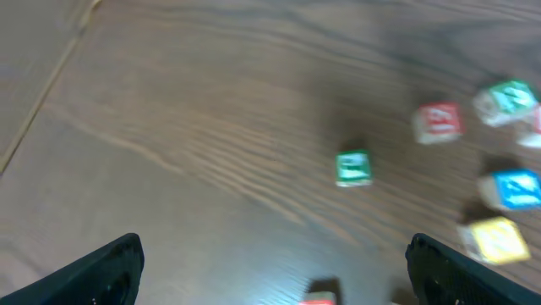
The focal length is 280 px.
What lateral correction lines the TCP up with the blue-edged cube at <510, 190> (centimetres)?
right by 20.3 centimetres

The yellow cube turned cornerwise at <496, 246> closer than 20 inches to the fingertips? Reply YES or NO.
YES

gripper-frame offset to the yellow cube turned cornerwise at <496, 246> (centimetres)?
right by 18.6 centimetres, down by 9.6 centimetres and forward by 9.7 centimetres

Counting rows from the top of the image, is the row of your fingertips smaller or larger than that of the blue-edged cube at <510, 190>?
larger

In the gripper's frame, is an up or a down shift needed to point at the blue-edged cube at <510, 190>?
down

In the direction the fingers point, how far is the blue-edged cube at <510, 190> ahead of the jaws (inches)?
4.9 inches

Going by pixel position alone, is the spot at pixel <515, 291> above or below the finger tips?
below

